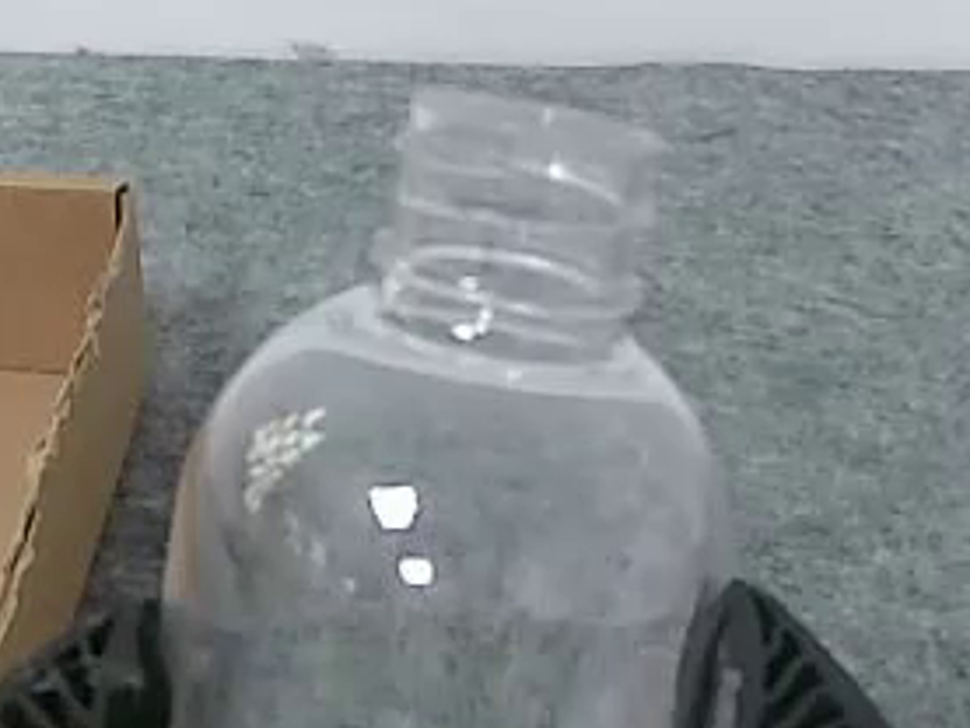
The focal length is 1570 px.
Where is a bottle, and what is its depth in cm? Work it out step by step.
Pixel: (442, 561)
Opposite edges: (165, 621), (683, 629)
Size in pixels = sqrt((683 - 165)^2 + (629 - 621)^2) = 518 px
Physical size ≈ 4.1 cm
Distance from the camera = focal length * physical size / size in pixels = 1570 * 4.1 / 518 = 12.4 cm
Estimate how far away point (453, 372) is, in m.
0.126
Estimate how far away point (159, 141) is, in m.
0.452
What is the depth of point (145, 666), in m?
0.119
